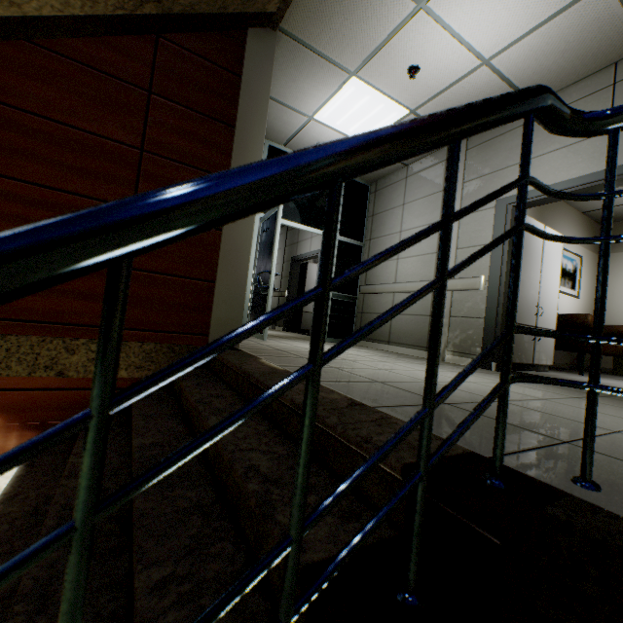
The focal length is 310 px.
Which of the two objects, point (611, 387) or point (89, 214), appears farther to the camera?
point (611, 387)

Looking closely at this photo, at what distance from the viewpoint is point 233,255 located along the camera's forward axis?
2994mm

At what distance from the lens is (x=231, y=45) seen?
2.96 m

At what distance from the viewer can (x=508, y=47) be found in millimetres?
3129

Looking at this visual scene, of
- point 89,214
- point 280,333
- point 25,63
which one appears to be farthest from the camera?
point 280,333

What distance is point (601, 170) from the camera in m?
3.14

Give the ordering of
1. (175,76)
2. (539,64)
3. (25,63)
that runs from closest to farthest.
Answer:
(25,63)
(175,76)
(539,64)

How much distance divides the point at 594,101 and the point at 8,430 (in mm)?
6099

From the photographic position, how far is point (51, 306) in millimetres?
2348

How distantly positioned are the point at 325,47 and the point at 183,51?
152 centimetres

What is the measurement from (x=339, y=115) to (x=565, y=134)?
13.9 feet

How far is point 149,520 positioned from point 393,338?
15.6 feet

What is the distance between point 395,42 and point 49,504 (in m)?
4.60

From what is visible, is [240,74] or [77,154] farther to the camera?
[240,74]

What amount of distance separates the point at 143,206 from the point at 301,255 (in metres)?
8.44

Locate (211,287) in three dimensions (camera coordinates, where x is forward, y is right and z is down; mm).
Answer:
(2932, -939, -224)

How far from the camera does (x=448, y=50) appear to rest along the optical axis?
127 inches

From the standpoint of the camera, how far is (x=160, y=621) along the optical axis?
0.67m

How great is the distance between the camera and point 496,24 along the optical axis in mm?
2910

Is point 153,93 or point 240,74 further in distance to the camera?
point 240,74

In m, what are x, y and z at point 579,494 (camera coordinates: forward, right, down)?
(0.73, 0.63, 0.43)

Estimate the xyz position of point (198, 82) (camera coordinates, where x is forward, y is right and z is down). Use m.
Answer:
(2.82, -1.03, -2.08)

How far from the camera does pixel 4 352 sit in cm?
220
